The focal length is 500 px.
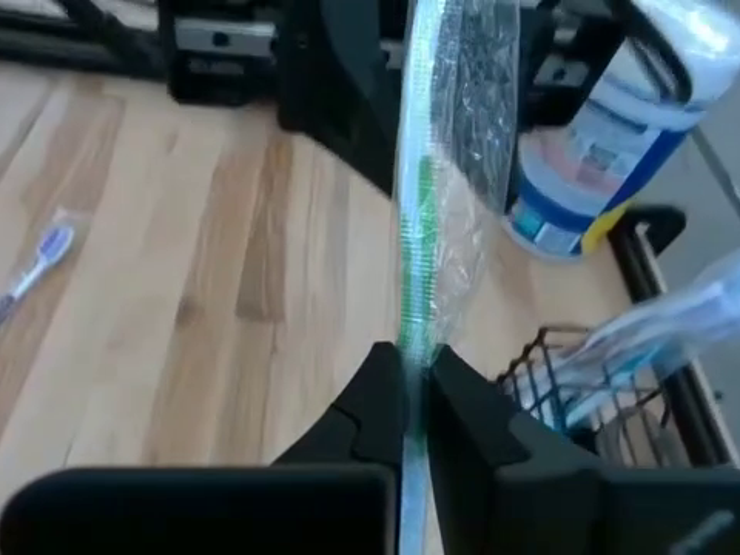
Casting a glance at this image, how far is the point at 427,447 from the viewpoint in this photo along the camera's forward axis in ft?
0.297

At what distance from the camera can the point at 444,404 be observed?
0.260ft

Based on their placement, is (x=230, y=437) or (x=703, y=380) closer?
(x=230, y=437)

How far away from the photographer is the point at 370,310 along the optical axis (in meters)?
0.420

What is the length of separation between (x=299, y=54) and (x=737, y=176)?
2.629m

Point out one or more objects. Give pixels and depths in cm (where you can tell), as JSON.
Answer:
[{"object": "thin green shaft", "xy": [412, 333], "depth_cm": 10.1}, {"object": "clear wrapper", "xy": [413, 216]}]

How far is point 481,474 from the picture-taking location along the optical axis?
0.207ft

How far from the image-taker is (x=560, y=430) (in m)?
0.337

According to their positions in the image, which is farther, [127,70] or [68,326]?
[127,70]

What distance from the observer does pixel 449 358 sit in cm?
9.6

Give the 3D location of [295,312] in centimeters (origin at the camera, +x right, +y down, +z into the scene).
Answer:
(-6.1, 2.8, 40.6)

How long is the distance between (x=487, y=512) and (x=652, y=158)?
0.396 meters

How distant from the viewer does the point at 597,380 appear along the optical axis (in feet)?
0.994

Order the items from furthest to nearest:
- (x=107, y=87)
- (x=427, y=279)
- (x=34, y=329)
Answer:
(x=107, y=87), (x=34, y=329), (x=427, y=279)

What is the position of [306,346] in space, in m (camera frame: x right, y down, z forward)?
(-0.050, 0.054, 0.390)

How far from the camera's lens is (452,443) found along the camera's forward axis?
0.075m

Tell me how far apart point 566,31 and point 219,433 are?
1.011 feet

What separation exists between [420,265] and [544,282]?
1.298 ft
